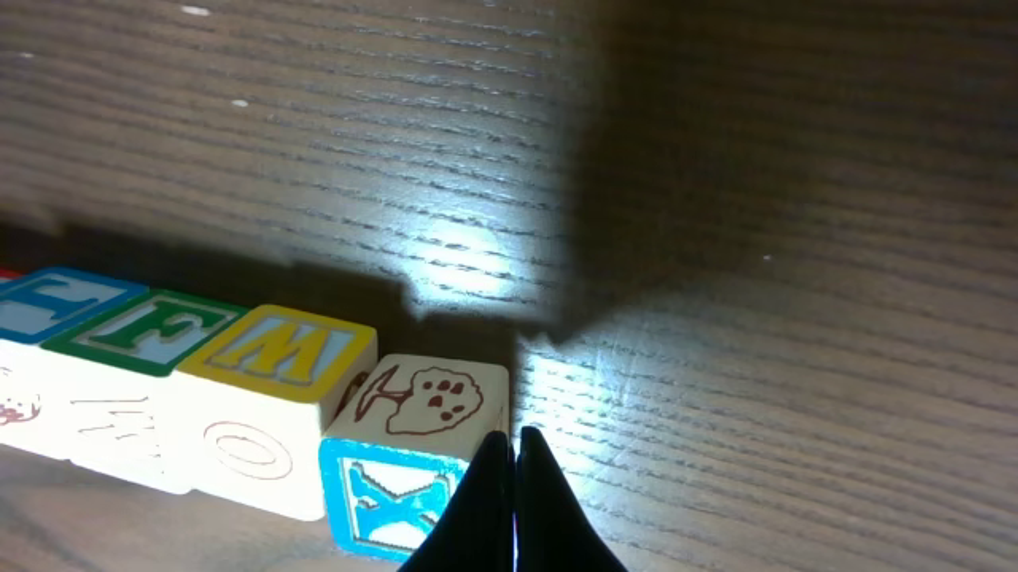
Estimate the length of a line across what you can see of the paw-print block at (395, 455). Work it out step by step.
Physical size ≈ 4.4 cm
Edge pixels: (334, 536), (466, 363)
Apparent size = √((466 - 334)² + (536 - 363)²) = 218 px
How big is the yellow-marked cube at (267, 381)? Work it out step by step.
Physical size ≈ 4.1 cm
Edge pixels: (227, 498), (292, 310)
Apparent size = √((292 - 227)² + (498 - 310)²) = 199 px
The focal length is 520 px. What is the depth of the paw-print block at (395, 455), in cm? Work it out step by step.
Depth = focal length · physical size / apparent size = 520 · 4.4 / 218 = 10.5 cm
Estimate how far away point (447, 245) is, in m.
0.106
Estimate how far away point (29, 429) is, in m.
0.111
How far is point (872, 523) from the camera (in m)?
0.112
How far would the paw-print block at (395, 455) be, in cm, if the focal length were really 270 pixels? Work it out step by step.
Depth = focal length · physical size / apparent size = 270 · 4.4 / 218 = 5.4 cm
